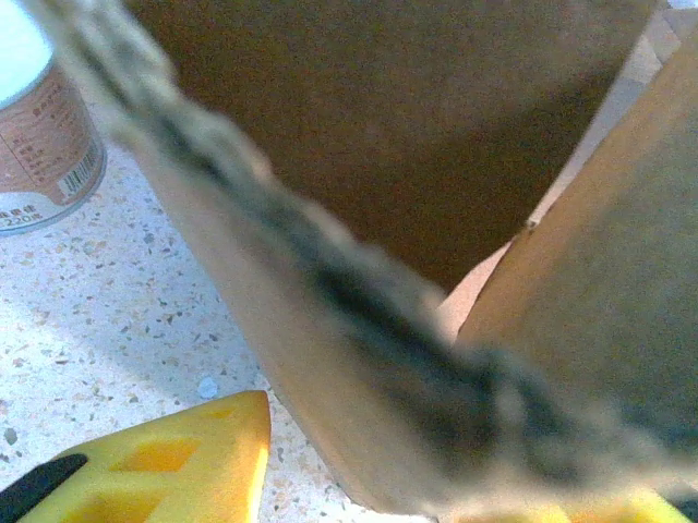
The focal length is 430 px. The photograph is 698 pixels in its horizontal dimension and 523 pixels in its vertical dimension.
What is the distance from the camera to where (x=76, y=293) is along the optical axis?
6.59 inches

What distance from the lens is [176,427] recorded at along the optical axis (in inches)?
2.88

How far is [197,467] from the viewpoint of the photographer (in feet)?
0.203

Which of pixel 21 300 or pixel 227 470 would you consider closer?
pixel 227 470

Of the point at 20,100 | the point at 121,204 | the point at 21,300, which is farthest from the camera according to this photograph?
the point at 121,204

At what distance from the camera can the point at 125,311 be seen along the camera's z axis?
0.551 feet

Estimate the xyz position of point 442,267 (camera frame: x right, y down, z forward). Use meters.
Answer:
(0.044, 0.003, 0.200)

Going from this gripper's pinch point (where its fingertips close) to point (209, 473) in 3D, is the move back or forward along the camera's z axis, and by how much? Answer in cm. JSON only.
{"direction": "back", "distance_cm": 3.3}

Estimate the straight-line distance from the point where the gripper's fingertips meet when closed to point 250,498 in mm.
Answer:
26

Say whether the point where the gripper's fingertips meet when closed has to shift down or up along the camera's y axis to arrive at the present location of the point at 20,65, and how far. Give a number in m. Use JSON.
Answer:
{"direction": "up", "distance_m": 0.099}

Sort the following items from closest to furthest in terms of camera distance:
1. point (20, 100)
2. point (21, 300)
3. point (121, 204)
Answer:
point (20, 100) → point (21, 300) → point (121, 204)

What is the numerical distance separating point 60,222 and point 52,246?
0.47 inches

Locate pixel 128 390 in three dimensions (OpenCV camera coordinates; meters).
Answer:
(-0.081, 0.048, 0.155)

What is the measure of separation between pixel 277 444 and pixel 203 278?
7.4 cm

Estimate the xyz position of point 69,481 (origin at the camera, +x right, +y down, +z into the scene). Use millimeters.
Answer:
(-39, 31, 58)

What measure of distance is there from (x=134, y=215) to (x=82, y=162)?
30 millimetres

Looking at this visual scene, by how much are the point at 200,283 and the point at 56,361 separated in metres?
0.058

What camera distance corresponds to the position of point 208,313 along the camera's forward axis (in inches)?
6.86

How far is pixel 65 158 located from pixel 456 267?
0.174 m

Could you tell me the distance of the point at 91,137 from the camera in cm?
18.6

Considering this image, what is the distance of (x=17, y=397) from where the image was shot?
14.7cm

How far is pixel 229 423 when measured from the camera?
0.247ft

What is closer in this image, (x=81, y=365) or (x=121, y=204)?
(x=81, y=365)

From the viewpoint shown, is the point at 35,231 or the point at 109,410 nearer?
the point at 109,410

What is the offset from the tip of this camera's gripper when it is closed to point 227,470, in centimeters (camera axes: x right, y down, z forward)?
(-2.0, -0.1, -2.7)

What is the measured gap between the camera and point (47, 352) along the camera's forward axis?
6.11 inches
